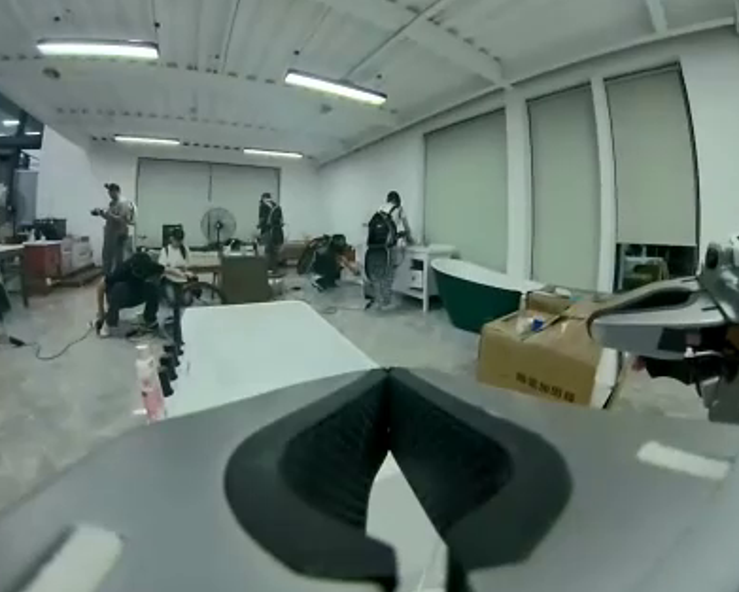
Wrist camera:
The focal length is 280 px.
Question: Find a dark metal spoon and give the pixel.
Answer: No dark metal spoon in view

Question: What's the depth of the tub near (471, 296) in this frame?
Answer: 2.77 meters

